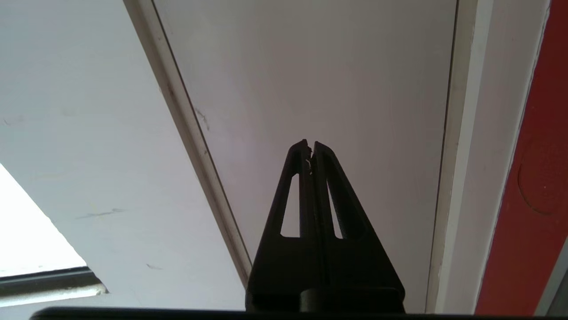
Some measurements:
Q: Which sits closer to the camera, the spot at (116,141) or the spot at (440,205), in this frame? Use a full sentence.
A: Comparing the spot at (116,141) and the spot at (440,205), the smaller distance from the camera belongs to the spot at (116,141).
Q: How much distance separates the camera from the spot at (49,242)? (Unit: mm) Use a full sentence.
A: The range from the camera to the spot at (49,242) is 847 millimeters.
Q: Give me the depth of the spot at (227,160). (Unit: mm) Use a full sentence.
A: The estimated depth of the spot at (227,160) from the camera is 644 millimeters.
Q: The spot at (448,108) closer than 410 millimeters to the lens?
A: No.
